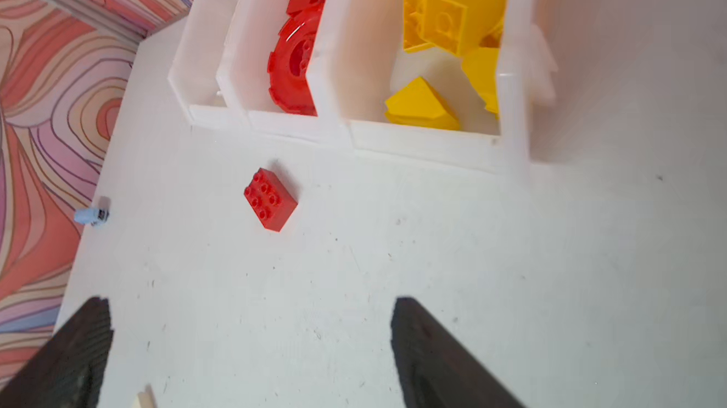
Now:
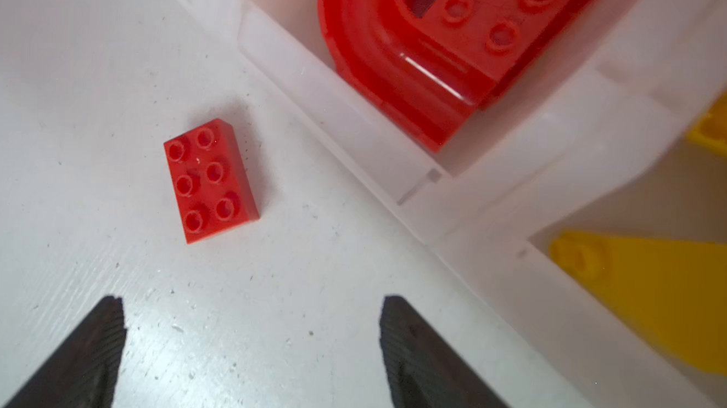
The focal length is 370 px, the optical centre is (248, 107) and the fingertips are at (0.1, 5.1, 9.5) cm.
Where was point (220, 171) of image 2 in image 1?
[266, 186]
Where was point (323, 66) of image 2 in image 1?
[275, 113]
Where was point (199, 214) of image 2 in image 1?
[263, 209]
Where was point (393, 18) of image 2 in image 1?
[294, 82]
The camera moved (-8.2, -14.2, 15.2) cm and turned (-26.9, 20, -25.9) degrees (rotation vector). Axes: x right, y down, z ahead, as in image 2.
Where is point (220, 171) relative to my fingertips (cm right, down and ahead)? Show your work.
In image 1: (266, 186)
Lens distortion: small
Without the rotation = (266, 186) rotated by (26.9, -20, 25.9) degrees = (137, -19)
Parallax in y = -19 − 171 = -190 px
Pixels from centre = -19 − 107 = -126 px
Depth = (focal length × move down − pixels from centre × move ahead) / parallax = (370 × (-14.2) − (-126) × 15.2) / (-190) = (-5254 − (-1915.2)) / (-190) = -3338.8 / (-190) = 17.6 cm
Right of the camera ≈ -1.3 cm
Down from the camera ≈ 2.8 cm
From the fingertips = (right, down, depth) − fingertips = (-1.3, 2.8, 17.6) − (0.1, 5.1, 9.5) = (-1.4, -2.3, 8.1) cm
Between the fingers? no
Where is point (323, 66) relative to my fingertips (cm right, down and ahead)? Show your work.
In image 1: (275, 113)
Lens distortion: small
Without the rotation = (275, 113) rotated by (26.9, -20, 25.9) degrees = (179, -91)
Parallax in y = -91 − 66 = -157 px
Pixels from centre = -91 − 107 = -198 px
Depth = (focal length × move down − pixels from centre × move ahead) / parallax = (370 × (-14.2) − (-198) × 15.2) / (-157) = (-5254 − (-3009.6)) / (-157) = -2244.4 / (-157) = 14.3 cm
Right of the camera = (x − centre x) × depth / focal length = (323 − 248) × 14.3 / 370 = 2.9 cm
Down from the camera = (y − centre y) × depth / focal length = (66 − 107) × 14.3 / 370 = -1.6 cm
From the fingertips = (right, down, depth) − fingertips = (2.9, -1.6, 14.3) − (0.1, 5.1, 9.5) = (2.8, -6.7, 4.8) cm
Between the fingers? no
